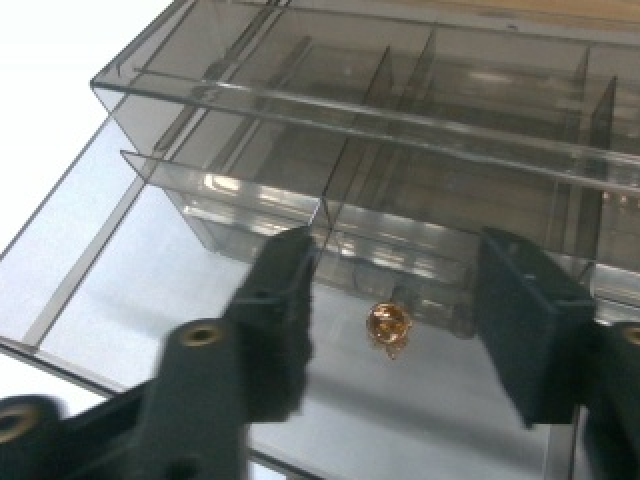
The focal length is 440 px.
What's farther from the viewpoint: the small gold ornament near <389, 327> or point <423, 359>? point <423, 359>
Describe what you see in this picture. Two dark gripper fingers reach in from the bottom of the picture, with a small shiny item between them. Behind it is a see-through grey plastic organizer divided into compartments. The surface beneath is pale, and the background at the upper left is bright white.
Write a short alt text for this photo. A robot gripper is poised over a tiny shiny object beside a clear compartmented organizer.
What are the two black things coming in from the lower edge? Gripper fingers
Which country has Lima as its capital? Lima is the capital of Peru.
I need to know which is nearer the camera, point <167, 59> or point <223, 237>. point <167, 59>
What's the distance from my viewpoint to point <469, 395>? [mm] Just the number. 172
